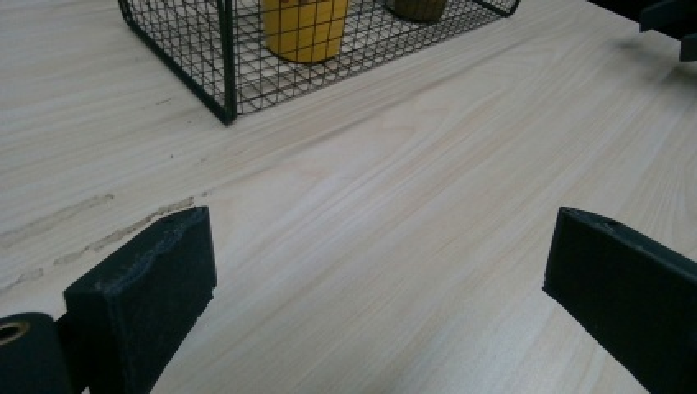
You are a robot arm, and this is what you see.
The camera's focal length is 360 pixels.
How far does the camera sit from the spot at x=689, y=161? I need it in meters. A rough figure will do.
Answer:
Roughly 0.28 m from the viewpoint.
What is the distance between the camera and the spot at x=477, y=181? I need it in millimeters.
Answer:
It's roughly 225 mm from the lens.
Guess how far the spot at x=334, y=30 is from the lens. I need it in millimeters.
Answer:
Close to 266 mm.
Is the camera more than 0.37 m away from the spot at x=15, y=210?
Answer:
Nope
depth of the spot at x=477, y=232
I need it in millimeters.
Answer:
Around 198 mm.
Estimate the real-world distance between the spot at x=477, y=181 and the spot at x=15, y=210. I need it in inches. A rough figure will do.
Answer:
Roughly 10 in.
